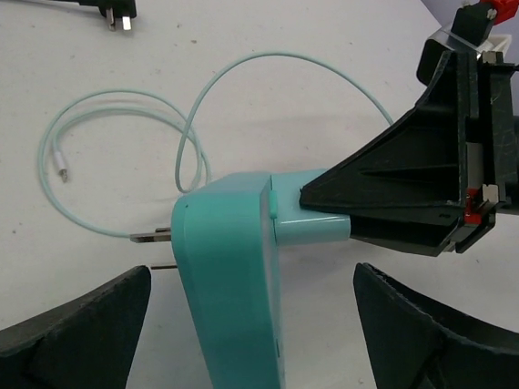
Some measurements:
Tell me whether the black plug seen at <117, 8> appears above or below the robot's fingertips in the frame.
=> Above.
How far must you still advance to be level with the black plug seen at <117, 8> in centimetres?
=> 29.8
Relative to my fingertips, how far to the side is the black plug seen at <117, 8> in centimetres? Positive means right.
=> -14.1
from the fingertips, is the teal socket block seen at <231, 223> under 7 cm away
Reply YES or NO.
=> YES.
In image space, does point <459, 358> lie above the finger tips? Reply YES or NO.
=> NO.
